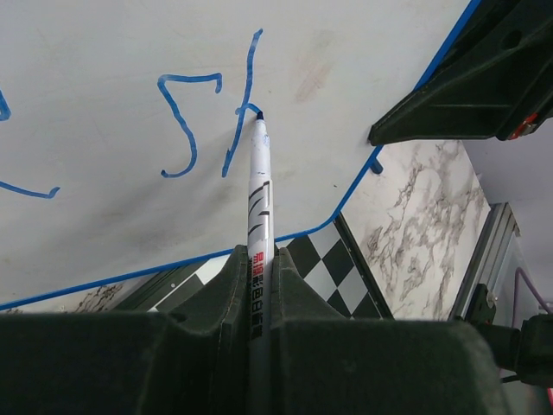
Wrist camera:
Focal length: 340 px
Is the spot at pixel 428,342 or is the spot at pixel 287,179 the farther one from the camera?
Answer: The spot at pixel 287,179.
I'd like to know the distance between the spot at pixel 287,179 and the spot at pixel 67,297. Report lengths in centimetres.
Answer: 15.6 cm.
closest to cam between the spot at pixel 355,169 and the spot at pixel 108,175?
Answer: The spot at pixel 108,175.
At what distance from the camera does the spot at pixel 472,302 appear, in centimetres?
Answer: 56.0 cm.
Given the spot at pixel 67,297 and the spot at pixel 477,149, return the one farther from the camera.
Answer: The spot at pixel 477,149.
